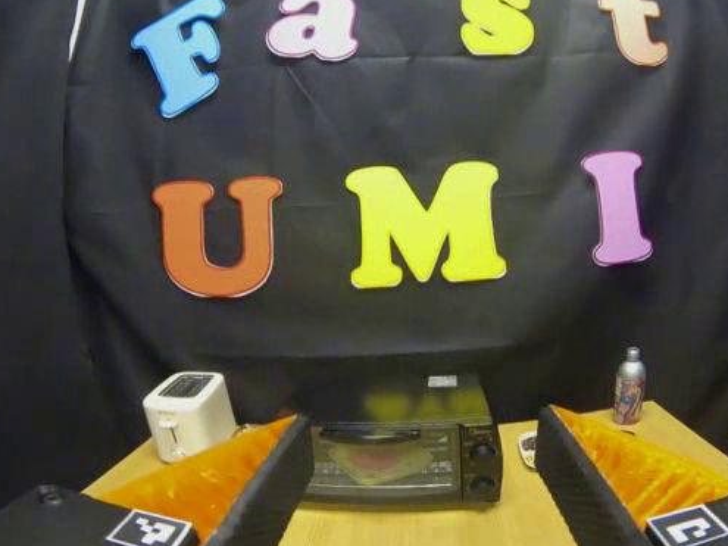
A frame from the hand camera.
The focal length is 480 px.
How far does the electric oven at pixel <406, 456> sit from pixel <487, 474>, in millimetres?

121 millimetres

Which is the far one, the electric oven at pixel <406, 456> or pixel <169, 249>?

Pixel <169, 249>

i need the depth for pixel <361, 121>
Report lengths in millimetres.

1009 millimetres

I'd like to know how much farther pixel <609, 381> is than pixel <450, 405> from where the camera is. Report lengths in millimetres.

338 millimetres

